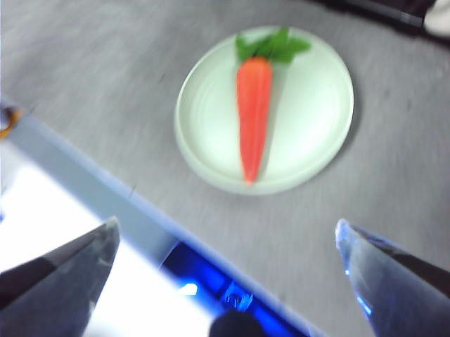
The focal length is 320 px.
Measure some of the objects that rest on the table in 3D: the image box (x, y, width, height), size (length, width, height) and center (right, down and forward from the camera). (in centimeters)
- white plate: [175, 28, 179, 166]; [20.5, 19.9, 1.8]; [3.7, -7.2, 37.1] cm

